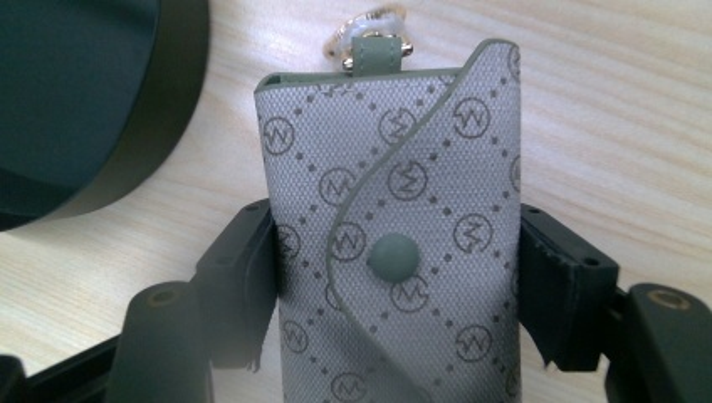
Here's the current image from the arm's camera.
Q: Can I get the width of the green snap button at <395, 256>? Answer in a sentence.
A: It's about 11 mm across.
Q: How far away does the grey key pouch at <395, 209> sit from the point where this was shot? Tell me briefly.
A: Depth: 78 mm.
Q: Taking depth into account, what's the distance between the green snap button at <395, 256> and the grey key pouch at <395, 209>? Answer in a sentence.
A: I get 10 mm.
